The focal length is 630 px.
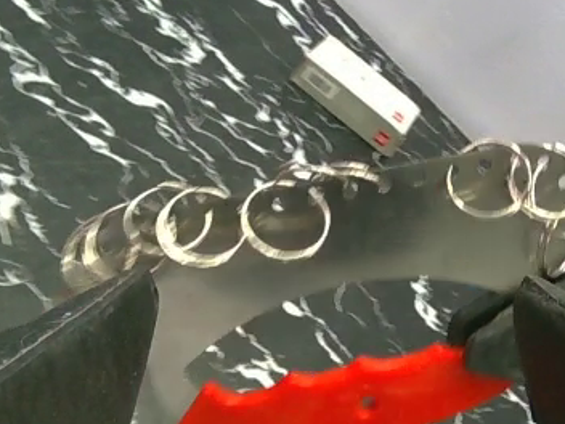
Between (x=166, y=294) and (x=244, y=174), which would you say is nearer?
(x=166, y=294)

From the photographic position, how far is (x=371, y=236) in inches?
7.03

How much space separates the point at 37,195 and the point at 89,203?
0.030m

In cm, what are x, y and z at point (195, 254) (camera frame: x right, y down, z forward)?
(-2.4, 1.2, 17.7)

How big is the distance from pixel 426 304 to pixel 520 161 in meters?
0.333

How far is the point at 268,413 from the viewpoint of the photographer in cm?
19.3

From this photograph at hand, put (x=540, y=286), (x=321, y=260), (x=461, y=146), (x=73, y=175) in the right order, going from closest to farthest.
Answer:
(x=540, y=286), (x=321, y=260), (x=73, y=175), (x=461, y=146)

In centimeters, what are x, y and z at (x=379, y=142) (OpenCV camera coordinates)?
(9.0, -6.4, 57.3)

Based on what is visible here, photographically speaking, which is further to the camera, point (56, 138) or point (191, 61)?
point (191, 61)

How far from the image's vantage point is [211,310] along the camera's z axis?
183mm

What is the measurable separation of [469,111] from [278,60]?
0.803 ft

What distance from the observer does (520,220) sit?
0.589 feet

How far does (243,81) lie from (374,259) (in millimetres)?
393

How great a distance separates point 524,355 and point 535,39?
0.578 metres

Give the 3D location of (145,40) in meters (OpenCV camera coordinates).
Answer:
(-0.110, -0.139, 0.520)

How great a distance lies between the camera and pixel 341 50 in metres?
0.585

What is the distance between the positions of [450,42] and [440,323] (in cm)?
35.0

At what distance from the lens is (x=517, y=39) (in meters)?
0.643

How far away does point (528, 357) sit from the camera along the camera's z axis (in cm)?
13.3

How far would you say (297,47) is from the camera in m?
0.617

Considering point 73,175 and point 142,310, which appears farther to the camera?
point 73,175

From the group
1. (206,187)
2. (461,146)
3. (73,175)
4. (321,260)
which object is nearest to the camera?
(321,260)

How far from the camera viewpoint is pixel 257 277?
181mm
